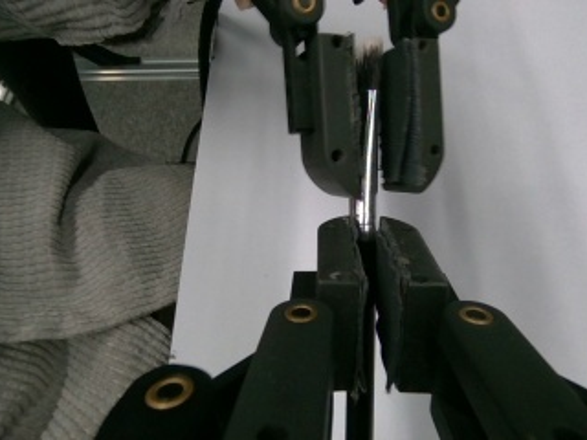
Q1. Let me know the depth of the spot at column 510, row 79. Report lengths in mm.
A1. 258 mm.

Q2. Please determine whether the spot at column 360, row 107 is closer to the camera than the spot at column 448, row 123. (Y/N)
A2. Y.

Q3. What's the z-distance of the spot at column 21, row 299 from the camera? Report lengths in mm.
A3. 264 mm.

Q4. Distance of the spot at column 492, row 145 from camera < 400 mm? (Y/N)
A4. Y.

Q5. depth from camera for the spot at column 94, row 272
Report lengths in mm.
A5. 293 mm.

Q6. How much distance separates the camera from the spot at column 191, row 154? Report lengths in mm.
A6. 1093 mm.

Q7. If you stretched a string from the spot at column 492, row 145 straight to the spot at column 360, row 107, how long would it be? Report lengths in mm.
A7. 180 mm.

